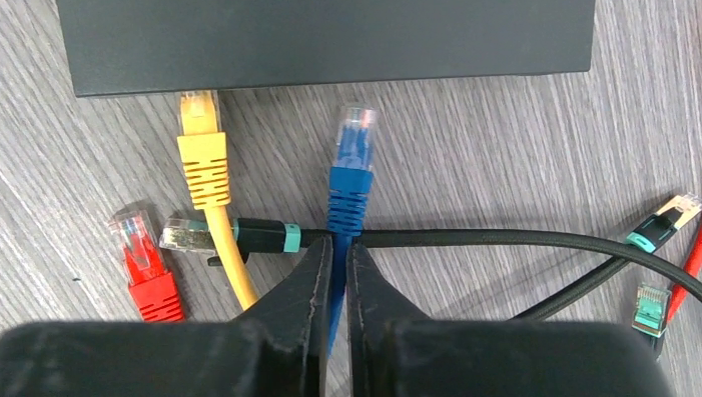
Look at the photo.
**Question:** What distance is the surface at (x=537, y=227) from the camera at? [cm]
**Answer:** 18.8 cm

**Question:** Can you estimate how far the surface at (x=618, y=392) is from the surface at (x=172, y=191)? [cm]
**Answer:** 13.5 cm

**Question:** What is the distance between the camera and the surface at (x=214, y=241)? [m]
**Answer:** 0.135 m

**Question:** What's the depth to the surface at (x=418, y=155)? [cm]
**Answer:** 16.4 cm

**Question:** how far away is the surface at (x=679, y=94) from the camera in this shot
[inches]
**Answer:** 7.7 in

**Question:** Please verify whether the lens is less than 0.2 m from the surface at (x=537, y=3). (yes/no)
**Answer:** yes

